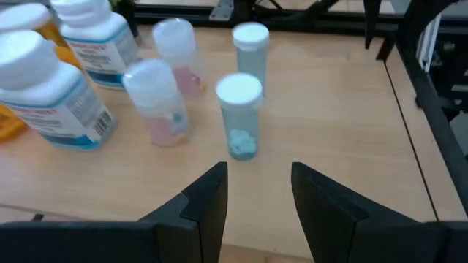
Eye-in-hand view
If the pale blue-grey bottle at 239,86 stays put and the white bottle at 47,94 is nudged sideways toward it, is the white bottle at 47,94 nudged right or left?
right
Looking at this photo, which side of the pale blue-grey bottle at 239,86 holds the white bottle at 47,94, left or right?
left
